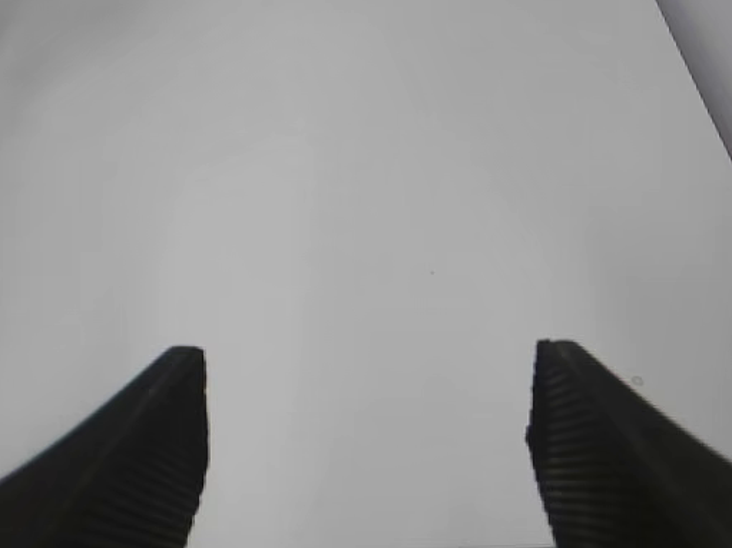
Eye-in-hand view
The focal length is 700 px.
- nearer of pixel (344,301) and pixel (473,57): Pixel (344,301)
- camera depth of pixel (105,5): 0.530 m
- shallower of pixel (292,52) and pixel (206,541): Pixel (206,541)
